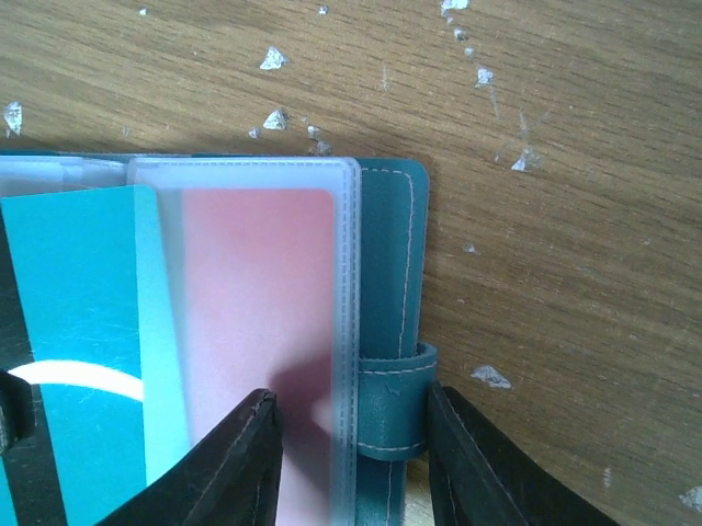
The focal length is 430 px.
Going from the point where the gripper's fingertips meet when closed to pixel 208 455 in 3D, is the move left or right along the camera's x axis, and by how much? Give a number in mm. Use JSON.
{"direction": "left", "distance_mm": 22}

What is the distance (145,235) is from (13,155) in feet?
0.18

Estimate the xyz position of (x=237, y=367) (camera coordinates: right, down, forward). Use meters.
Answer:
(-0.026, 0.023, 0.096)

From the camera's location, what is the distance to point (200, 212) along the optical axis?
0.312 feet

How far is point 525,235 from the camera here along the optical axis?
0.10 metres

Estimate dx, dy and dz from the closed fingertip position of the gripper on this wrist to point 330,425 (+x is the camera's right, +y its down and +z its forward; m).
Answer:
(-0.005, 0.002, -0.004)

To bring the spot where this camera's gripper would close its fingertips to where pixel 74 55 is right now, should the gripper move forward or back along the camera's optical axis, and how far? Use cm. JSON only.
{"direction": "forward", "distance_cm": 2.3}

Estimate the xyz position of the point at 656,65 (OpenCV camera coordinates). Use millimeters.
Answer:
(63, -41, 88)

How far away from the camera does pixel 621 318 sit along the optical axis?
0.09 m

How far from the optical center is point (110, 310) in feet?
0.34

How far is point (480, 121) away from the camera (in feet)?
0.32

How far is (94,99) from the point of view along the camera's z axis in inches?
4.65

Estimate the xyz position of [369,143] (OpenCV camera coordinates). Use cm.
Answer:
(0.4, -2.9, 10.2)

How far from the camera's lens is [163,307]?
0.329 ft

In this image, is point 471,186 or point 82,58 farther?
point 82,58

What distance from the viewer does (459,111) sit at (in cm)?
9.7

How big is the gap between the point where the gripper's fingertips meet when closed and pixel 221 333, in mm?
35

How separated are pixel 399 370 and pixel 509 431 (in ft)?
0.10

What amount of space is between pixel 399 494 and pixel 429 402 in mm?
27

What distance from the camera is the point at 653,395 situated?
90 millimetres

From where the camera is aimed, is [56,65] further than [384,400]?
Yes

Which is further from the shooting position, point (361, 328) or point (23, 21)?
point (23, 21)

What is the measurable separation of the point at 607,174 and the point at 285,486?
0.10 metres

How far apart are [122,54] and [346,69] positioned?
0.208 feet
